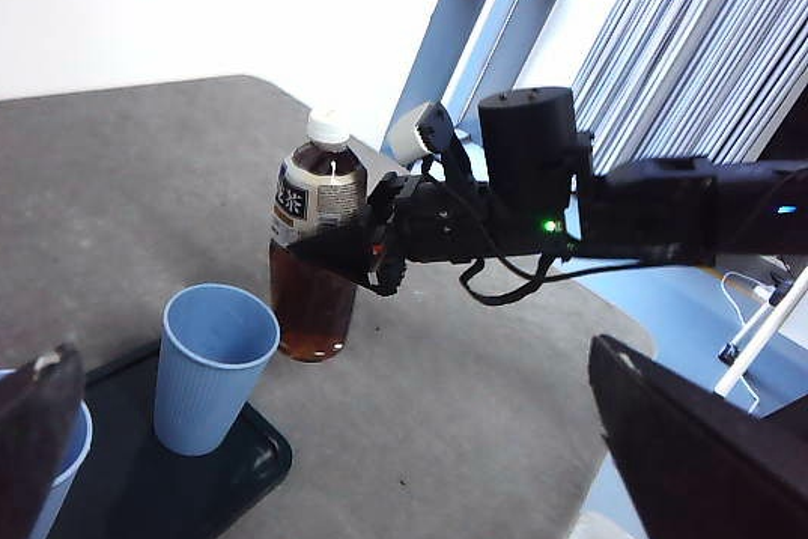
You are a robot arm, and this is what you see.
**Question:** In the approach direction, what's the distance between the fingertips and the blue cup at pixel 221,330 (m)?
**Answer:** about 0.354 metres

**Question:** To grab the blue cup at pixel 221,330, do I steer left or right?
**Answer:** left

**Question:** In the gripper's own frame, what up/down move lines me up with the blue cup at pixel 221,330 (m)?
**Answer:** 0.212 metres down

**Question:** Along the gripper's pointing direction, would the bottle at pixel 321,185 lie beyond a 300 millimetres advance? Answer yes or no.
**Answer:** yes

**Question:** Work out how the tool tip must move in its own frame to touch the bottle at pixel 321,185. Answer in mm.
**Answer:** 14 millimetres to the left; 104 millimetres down; 384 millimetres forward

